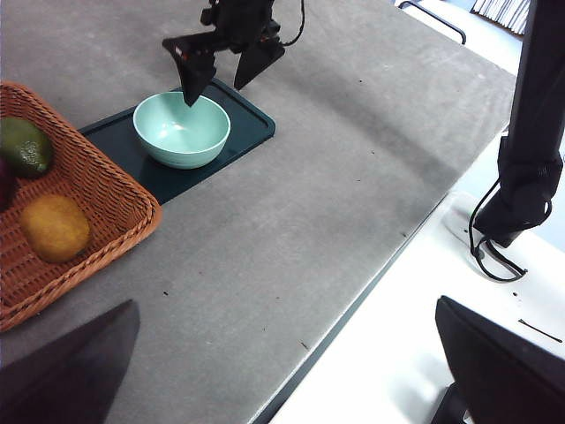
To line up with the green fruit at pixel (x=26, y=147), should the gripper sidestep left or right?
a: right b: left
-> b: left
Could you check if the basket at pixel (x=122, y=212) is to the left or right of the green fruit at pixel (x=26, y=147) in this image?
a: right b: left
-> a: right
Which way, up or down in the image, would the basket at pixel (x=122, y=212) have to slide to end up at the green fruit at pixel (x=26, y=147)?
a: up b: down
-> a: up
